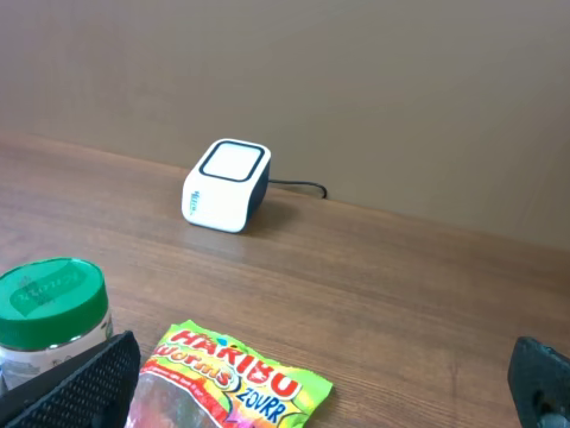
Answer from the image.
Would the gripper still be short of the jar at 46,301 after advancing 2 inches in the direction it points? yep
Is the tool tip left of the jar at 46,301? nope
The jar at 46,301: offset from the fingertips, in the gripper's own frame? left: 6.8 inches, then down: 3.0 inches, then forward: 4.7 inches
